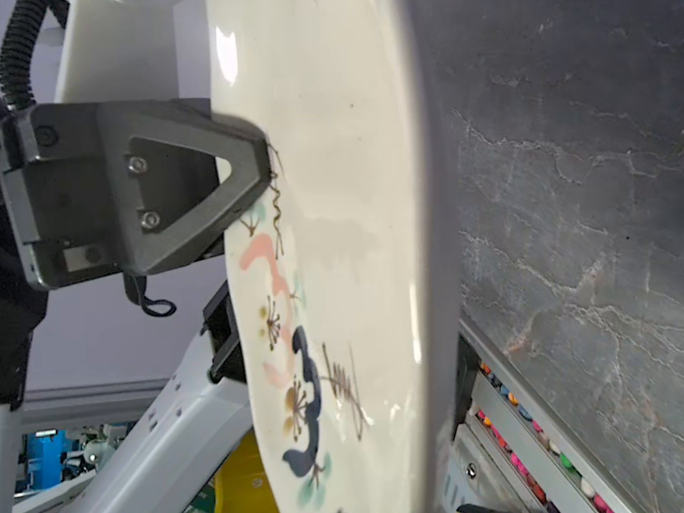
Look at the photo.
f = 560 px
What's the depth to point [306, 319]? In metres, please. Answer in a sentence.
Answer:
Point [306, 319] has a depth from the camera of 0.201 metres.
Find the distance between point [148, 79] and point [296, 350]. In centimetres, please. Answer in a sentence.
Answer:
The straight-line distance between point [148, 79] and point [296, 350] is 15.2 centimetres.
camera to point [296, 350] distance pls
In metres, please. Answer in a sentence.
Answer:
The estimated depth of point [296, 350] from the camera is 0.215 metres.
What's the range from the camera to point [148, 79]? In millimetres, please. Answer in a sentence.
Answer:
The estimated depth of point [148, 79] from the camera is 296 millimetres.
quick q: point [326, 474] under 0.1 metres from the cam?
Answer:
no
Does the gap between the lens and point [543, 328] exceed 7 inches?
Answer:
yes
